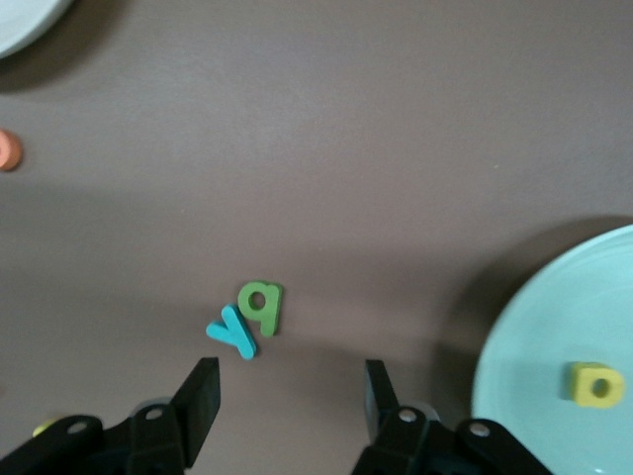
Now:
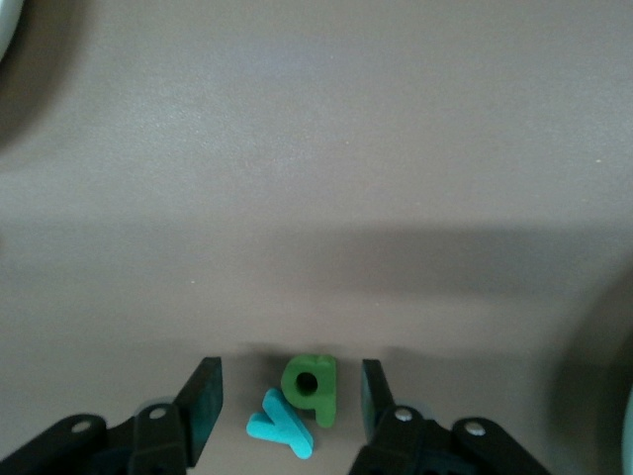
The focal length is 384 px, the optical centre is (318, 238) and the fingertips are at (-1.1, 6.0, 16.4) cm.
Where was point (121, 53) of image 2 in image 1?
[154, 25]
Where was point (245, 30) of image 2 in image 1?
[253, 23]
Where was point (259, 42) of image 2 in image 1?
[262, 34]
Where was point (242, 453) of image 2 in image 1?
[200, 348]
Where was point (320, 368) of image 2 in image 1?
[269, 290]
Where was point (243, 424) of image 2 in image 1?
[204, 326]
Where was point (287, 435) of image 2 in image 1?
[236, 339]
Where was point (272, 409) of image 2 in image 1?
[228, 317]
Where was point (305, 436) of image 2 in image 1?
[250, 342]
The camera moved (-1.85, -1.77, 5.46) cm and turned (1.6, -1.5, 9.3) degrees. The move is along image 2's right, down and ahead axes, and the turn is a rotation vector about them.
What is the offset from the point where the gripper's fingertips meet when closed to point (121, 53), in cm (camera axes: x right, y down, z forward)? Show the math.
Same point in image 1: (154, 25)
Lens distortion: small
Corrected for the turn = (154, 25) rotated by (-1.6, 1.5, -9.3) degrees = (137, 69)
Shift in x = 137 − 121 = 16 px
Pixels from centre = 137 − 318 = -181 px
Depth = (focal length × move right − pixels from centre × move ahead) / shift = (384 × (-1.85) − (-181) × 5.46) / 16 = (-710.4 − (-988.26)) / 16 = 277.86 / 16 = 17.4 cm
Right of the camera ≈ -9.1 cm
Down from the camera ≈ -8.5 cm
From the fingertips = (right, down, depth) − fingertips = (-9.1, -8.5, 17.4) − (-1.1, 6.0, 16.4) = (-8.0, -14.5, 1.0) cm
Would closing now pinch that exact spot? no
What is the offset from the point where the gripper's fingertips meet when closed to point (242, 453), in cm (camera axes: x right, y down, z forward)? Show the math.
Same point in image 1: (200, 348)
Lens distortion: small
Corrected for the turn = (200, 348) rotated by (-1.6, 1.5, -9.3) degrees = (230, 376)
Shift in y = 376 − 453 = -77 px
Pixels from centre = 376 − 238 = 138 px
Depth = (focal length × move down − pixels from centre × move ahead) / shift = (384 × (-1.77) − 138 × 5.46) / (-77) = (-679.68 − 753.48) / (-77) = -1433.16 / (-77) = 18.6 cm
Right of the camera = (x − centre x) × depth / focal length = (242 − 318) × 18.6 / 384 = -3.7 cm
Down from the camera = (y − centre y) × depth / focal length = (453 − 238) × 18.6 / 384 = 10.4 cm
From the fingertips = (right, down, depth) − fingertips = (-3.7, 10.4, 18.6) − (-1.1, 6.0, 16.4) = (-2.6, 4.4, 2.2) cm
Would closing now pinch that exact spot? no
